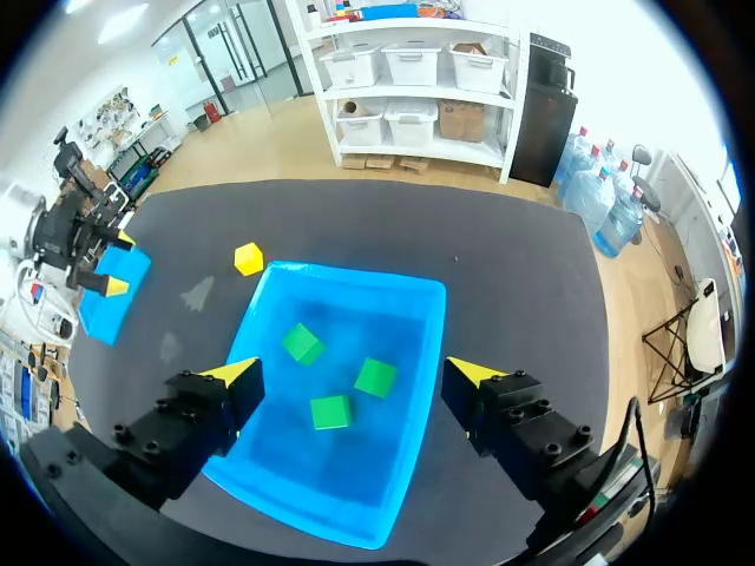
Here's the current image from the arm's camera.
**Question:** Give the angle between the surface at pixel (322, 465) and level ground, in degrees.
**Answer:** 1°

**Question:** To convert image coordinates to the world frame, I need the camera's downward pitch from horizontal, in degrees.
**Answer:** 61°

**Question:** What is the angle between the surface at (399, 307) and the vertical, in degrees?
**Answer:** 3°

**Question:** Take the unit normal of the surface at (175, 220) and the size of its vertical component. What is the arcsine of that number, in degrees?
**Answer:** 90°

